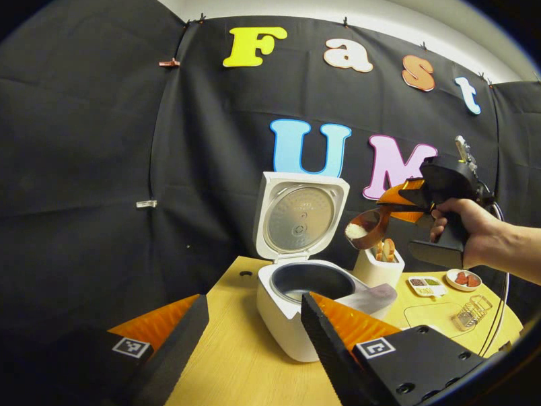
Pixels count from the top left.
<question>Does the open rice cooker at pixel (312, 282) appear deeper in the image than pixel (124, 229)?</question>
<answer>nope</answer>
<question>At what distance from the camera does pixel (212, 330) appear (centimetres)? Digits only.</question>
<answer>42.0</answer>
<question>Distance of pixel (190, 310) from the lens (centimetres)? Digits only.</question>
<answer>11.2</answer>
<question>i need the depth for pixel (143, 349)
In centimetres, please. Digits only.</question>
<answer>5.9</answer>
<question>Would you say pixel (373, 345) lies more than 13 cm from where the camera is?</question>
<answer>nope</answer>
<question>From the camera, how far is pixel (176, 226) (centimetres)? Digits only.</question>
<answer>89.6</answer>
